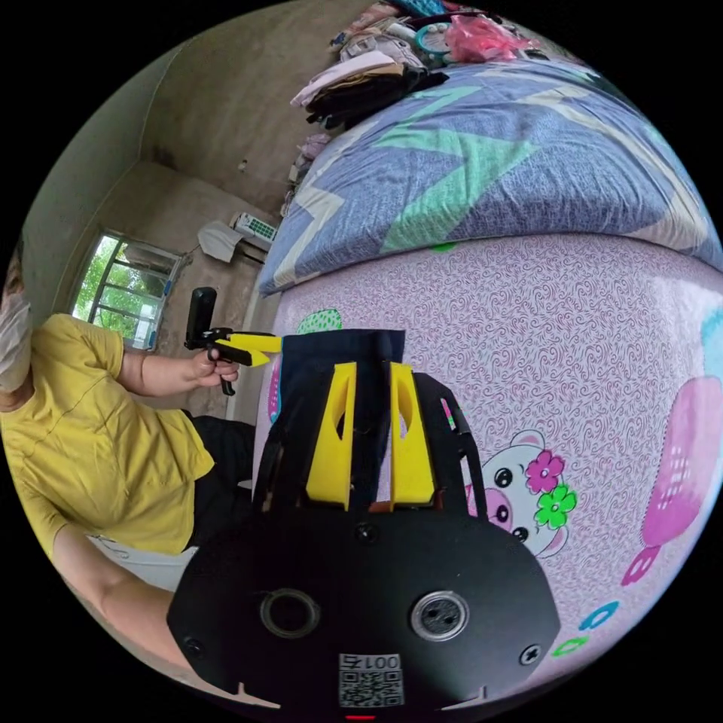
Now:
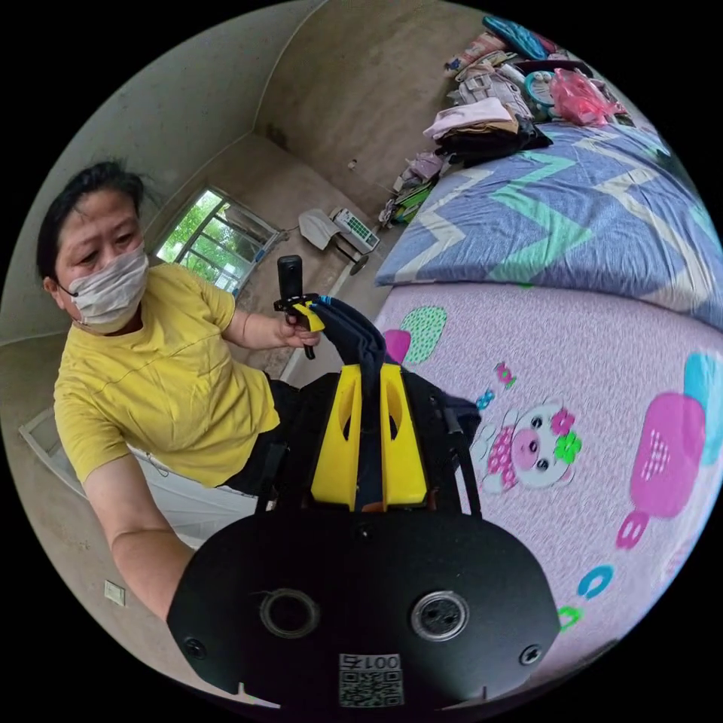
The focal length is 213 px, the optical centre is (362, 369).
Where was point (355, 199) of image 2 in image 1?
[253, 201]
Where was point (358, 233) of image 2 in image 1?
[263, 234]
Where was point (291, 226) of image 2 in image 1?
[192, 246]
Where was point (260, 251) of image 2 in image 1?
[167, 283]
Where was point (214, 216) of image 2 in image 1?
[114, 261]
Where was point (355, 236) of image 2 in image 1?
[260, 238]
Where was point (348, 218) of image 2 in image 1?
[248, 222]
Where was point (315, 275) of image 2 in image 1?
[228, 290]
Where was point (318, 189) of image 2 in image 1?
[213, 201]
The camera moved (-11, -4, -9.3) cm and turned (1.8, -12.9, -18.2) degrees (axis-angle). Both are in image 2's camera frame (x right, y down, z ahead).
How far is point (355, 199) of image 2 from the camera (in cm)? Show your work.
Same point in image 1: (253, 201)
Lens distortion: too large to triangulate
Depth ≈ 249.5 cm
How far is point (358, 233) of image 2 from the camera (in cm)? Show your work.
Same point in image 1: (263, 234)
Lens distortion: too large to triangulate
Depth ≈ 239.7 cm
